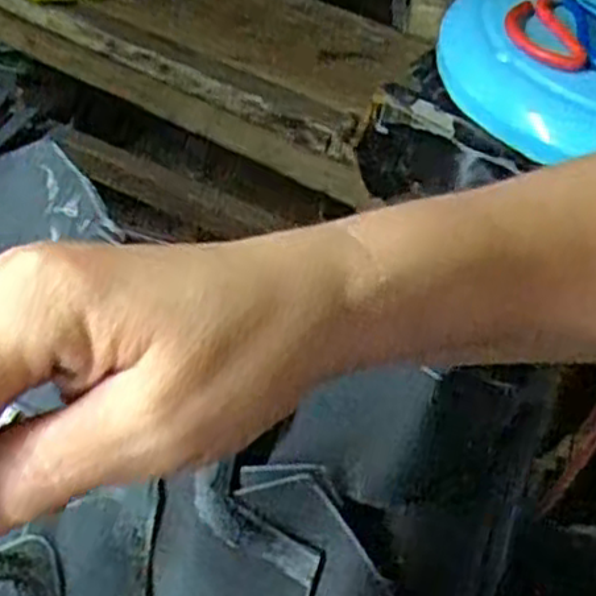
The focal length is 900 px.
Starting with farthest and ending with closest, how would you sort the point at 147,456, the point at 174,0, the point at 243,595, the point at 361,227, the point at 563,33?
the point at 174,0 → the point at 563,33 → the point at 243,595 → the point at 361,227 → the point at 147,456

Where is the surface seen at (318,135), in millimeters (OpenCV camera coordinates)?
(23, -185, 1011)

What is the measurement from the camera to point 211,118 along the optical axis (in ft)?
3.593

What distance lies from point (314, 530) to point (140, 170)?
1.188 metres

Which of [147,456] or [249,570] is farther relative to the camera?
[249,570]

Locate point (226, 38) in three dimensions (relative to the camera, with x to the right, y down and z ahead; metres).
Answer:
(-0.089, -0.321, 1.105)

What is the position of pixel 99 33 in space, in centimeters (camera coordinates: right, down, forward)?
(-25.2, -33.7, 114.8)

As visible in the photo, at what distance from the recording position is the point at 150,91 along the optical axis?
1133 millimetres

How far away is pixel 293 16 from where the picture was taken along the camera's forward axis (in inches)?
43.47

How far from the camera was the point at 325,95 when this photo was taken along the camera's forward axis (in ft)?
3.308

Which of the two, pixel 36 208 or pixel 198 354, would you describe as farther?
pixel 36 208

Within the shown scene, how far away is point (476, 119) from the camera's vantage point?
65.9 centimetres

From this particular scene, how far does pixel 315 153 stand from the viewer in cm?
101.6

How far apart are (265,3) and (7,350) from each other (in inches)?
40.26

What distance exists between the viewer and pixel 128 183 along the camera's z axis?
1.458m

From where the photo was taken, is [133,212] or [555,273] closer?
[555,273]

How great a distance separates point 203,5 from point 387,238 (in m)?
1.003

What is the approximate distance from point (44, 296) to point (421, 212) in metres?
0.114

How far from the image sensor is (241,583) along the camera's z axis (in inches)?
12.06

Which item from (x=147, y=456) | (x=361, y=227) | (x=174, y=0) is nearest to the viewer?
(x=147, y=456)

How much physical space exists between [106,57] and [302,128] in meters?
0.300

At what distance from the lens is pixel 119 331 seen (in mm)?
197

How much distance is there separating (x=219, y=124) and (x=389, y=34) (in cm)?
24.1
